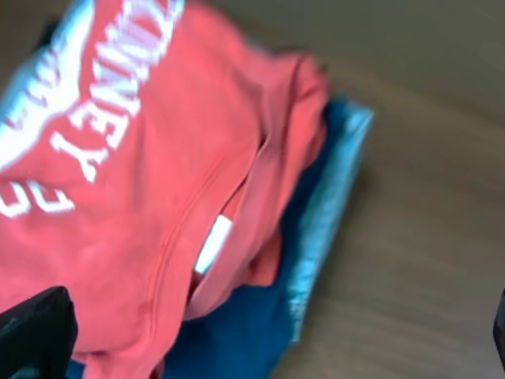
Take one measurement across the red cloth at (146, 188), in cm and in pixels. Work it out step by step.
Physical size ≈ 21.0 cm
Edges: (25, 84), (253, 281)
Apparent size = √((253 - 25)² + (281 - 84)²) = 301 px
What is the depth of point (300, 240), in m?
0.314
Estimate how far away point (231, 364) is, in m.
0.275
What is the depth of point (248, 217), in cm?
25.0
